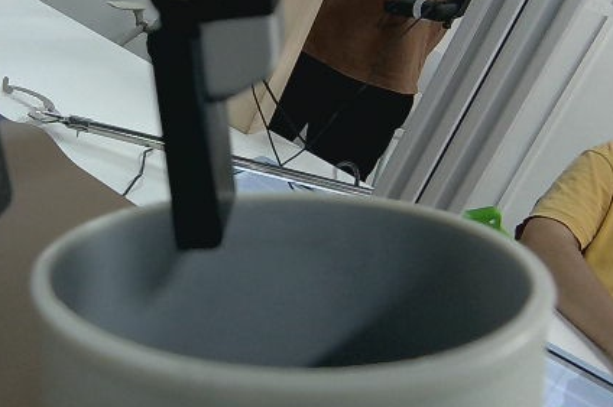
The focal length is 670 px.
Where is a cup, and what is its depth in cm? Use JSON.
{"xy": [349, 326], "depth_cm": 15.0}
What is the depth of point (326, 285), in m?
0.15
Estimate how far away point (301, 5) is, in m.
1.18
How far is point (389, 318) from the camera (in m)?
0.14
